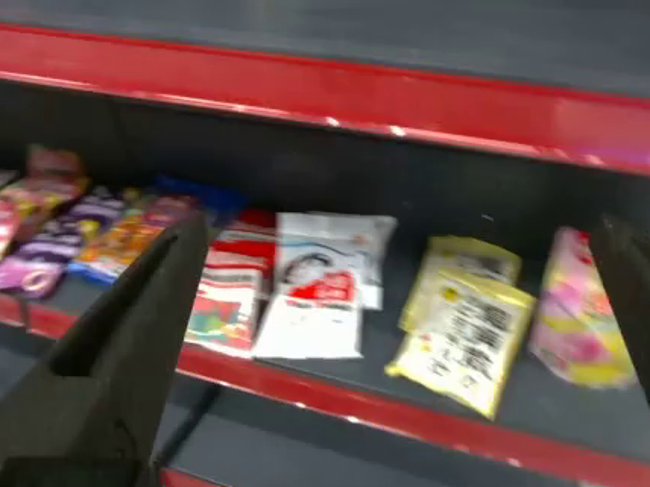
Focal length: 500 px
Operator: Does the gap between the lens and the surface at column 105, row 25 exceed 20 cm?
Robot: yes
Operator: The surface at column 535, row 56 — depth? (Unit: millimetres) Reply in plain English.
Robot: In this image, the depth of the surface at column 535, row 56 is roughly 301 mm.
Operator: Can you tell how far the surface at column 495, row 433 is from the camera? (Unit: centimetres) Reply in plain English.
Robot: The surface at column 495, row 433 is at a depth of 56.2 cm.
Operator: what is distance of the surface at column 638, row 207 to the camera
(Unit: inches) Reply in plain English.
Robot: The distance between the lens and the surface at column 638, row 207 is 25.4 in.
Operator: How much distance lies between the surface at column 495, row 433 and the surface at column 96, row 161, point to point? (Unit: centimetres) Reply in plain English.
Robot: A string stretched from the surface at column 495, row 433 to the surface at column 96, row 161 would measure 81.2 cm.
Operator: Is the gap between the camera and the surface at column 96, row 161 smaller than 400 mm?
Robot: no
